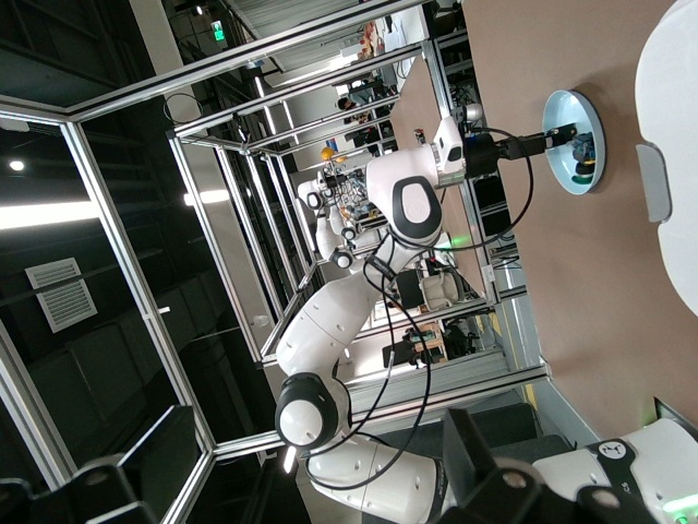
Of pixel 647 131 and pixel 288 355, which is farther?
pixel 288 355

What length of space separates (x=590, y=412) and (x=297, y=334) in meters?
0.83

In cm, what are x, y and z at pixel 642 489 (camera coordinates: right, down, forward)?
(42.7, 33.1, 61.4)

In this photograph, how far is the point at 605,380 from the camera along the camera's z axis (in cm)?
91.5

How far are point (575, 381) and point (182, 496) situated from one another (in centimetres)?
118.3

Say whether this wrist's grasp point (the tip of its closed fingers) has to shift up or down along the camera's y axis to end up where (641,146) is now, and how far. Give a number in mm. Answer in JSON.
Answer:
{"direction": "up", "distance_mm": 153}

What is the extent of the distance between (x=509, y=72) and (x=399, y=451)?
828mm

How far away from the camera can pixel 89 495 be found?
0.326ft

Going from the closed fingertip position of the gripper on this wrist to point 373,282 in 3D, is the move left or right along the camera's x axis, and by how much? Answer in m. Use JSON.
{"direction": "right", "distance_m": 0.047}

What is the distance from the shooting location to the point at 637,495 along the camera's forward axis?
61.6cm

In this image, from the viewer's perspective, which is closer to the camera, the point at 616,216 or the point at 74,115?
the point at 616,216

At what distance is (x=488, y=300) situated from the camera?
198.5cm

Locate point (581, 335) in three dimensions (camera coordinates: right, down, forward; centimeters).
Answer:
(53.8, 16.8, 98.1)

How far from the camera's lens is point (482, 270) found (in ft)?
6.37

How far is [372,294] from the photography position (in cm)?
71.5

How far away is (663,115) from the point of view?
30.2 cm

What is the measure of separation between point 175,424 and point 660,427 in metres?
0.81

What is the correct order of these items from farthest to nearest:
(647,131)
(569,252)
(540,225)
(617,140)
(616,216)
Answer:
(540,225) → (569,252) → (616,216) → (617,140) → (647,131)

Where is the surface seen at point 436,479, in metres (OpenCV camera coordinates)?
(0.138, 0.350, 0.680)

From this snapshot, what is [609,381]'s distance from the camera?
35.59 inches

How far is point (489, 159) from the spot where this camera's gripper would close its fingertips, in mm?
585

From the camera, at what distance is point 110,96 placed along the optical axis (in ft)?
3.91

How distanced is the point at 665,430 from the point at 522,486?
0.76m

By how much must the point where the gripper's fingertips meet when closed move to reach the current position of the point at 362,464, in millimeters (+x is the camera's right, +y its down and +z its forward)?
(28, 268, 524)

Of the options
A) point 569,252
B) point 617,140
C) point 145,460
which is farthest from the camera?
point 569,252

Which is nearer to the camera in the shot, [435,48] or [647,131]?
[647,131]

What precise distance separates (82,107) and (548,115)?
4.020 feet
